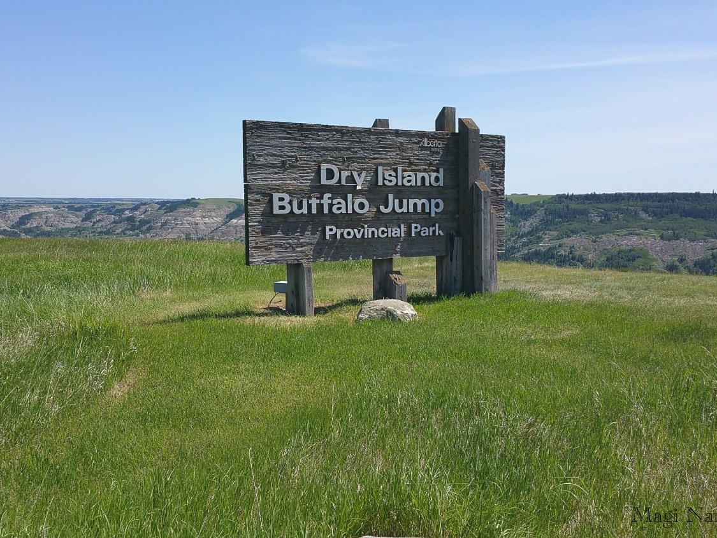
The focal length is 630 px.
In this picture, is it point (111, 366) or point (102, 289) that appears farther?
point (102, 289)

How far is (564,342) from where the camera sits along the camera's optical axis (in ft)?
28.2

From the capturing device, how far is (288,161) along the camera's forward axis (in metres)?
11.0

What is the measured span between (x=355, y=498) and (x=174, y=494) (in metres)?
1.10

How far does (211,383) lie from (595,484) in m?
3.98

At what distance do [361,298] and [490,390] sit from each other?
727 cm

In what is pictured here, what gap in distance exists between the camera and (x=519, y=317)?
34.1ft

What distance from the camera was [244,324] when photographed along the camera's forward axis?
389 inches

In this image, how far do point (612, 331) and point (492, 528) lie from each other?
6.36 m

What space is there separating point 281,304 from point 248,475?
8333mm

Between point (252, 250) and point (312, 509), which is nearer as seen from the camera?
point (312, 509)

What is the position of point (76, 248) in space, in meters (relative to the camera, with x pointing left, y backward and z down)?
(9.43, -20.49, -0.67)

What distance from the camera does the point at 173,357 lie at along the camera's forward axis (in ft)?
25.5

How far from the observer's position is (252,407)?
586 centimetres

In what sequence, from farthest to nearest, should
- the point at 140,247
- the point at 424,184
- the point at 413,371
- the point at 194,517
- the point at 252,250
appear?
1. the point at 140,247
2. the point at 424,184
3. the point at 252,250
4. the point at 413,371
5. the point at 194,517

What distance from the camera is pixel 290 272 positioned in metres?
11.6

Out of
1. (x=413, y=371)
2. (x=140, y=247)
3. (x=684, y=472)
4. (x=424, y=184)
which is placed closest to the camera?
(x=684, y=472)

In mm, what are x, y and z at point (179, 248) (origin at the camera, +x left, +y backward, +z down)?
(5698, -19643, -641)

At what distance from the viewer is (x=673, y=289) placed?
13974mm

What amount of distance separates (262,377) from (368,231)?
5.66 meters

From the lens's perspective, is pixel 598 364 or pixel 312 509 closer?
pixel 312 509

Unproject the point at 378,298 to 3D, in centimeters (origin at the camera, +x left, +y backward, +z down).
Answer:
(-38, -1245, 59)

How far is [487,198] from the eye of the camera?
42.4 feet
